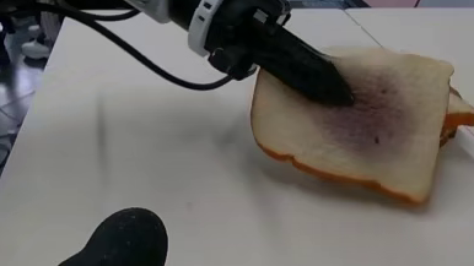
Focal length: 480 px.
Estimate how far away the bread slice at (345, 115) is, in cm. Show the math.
Actual size ≈ 13.8 cm
Edges: (253, 97), (440, 134)
Apparent size = √((440 - 253)² + (134 - 97)²) = 191 px
Depth = focal length × actual size / apparent size = 480 × 13.8 / 191 = 34.7 cm
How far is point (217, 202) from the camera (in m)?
0.331
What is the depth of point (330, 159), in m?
0.342
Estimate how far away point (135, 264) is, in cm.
8.5
